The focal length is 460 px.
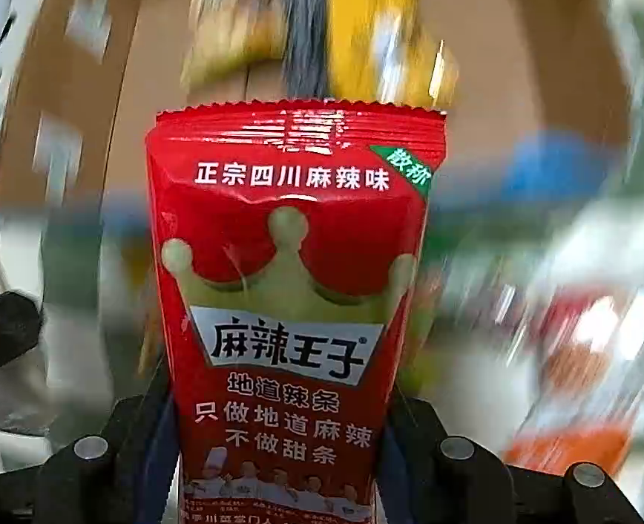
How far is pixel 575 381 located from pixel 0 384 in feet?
0.99

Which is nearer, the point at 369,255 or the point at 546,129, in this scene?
the point at 369,255

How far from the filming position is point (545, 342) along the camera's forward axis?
25.2cm

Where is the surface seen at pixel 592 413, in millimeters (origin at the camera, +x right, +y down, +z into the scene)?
(167, 93, 236)

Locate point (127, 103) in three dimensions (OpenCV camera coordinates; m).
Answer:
(-0.170, -0.139, 0.364)

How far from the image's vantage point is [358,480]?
0.306 feet

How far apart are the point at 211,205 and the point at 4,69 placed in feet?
4.21

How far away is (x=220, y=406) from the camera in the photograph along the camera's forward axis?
91 millimetres

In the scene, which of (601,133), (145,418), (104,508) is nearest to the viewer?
(104,508)

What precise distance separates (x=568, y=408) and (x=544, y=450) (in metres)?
0.03

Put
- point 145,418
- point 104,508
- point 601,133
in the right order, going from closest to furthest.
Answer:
point 104,508, point 145,418, point 601,133

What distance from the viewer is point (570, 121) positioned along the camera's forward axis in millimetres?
239

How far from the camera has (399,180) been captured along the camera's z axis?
7.8cm

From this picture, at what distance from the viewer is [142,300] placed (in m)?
0.34

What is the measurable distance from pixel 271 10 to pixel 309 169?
27.9 centimetres

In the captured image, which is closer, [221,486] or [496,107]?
[221,486]

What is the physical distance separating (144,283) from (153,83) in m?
0.17

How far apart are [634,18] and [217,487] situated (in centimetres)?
37.1

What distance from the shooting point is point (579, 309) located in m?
0.25

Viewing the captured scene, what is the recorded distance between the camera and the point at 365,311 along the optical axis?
3.28 inches

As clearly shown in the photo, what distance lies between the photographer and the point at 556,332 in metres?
0.25

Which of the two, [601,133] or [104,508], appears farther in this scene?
[601,133]

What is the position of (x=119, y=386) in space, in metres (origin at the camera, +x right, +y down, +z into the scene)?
(-0.163, 0.103, 0.340)
